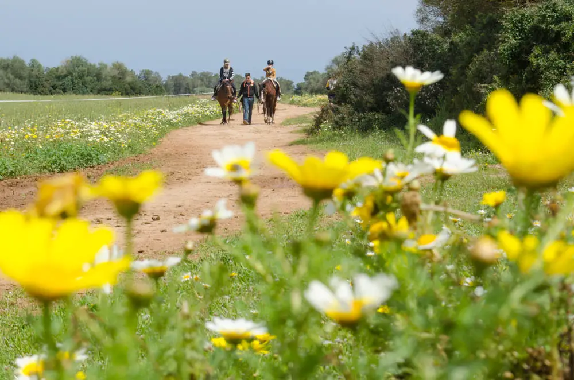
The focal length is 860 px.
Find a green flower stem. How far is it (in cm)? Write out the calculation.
Pixel: (411, 125)
Endpoints: (410, 159), (412, 92)
Apparent size = √((412 - 410)² + (159 - 92)²) = 67 px
Physical size ≈ 5.5 cm
Depth = focal length × physical size / apparent size = 860 × 5.5 / 67 = 70.6 cm
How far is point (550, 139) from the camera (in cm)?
61.9
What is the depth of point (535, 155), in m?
0.618
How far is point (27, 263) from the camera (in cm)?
61.0
